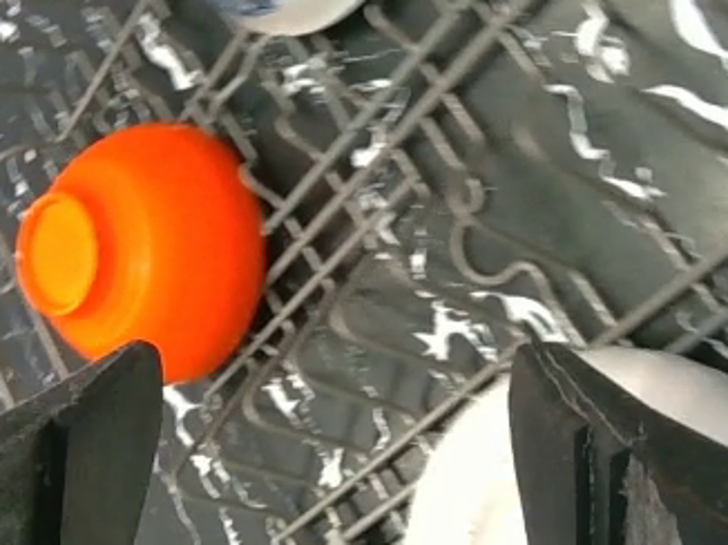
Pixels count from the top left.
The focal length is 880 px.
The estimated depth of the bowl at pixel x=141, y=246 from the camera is 32.7 cm.
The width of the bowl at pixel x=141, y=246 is 9.5 cm.
